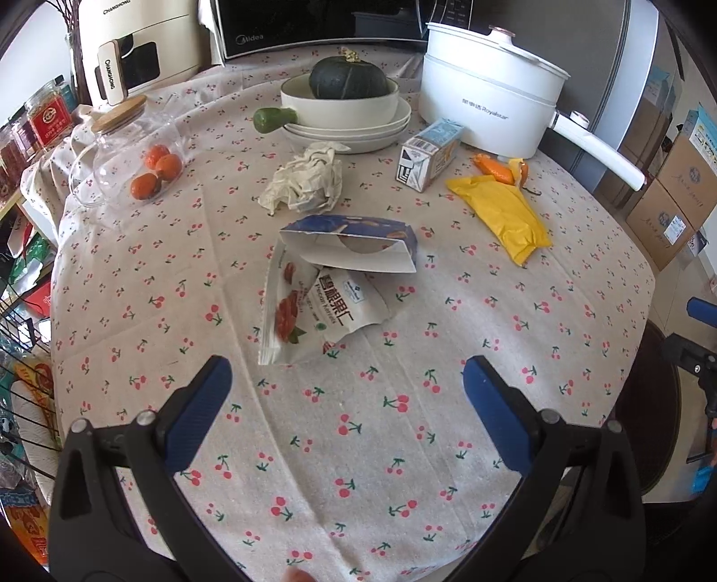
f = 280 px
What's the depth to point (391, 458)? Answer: Approximately 14.6 centimetres
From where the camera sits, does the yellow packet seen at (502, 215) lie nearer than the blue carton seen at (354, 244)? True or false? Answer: False
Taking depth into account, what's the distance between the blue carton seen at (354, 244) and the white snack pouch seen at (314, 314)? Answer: Approximately 5.6 centimetres
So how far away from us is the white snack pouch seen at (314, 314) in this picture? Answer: Approximately 19.1 centimetres
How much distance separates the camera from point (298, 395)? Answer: Approximately 16.9 centimetres
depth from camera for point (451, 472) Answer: Approximately 13.8 centimetres
